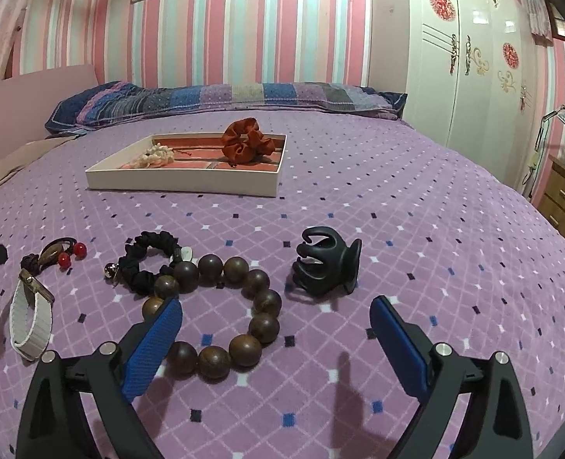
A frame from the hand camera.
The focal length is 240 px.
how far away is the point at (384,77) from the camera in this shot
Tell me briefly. Maybe 1293 mm.
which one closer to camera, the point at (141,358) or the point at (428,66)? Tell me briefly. The point at (141,358).
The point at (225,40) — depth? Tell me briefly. Close to 1333 mm.
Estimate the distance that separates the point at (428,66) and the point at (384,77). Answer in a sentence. They're about 361 mm apart.
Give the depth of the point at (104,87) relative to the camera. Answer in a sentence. The depth is 1182 mm.
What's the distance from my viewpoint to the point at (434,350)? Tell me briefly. 63 mm.
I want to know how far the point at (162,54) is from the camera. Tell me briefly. Roughly 1316 mm from the viewpoint.
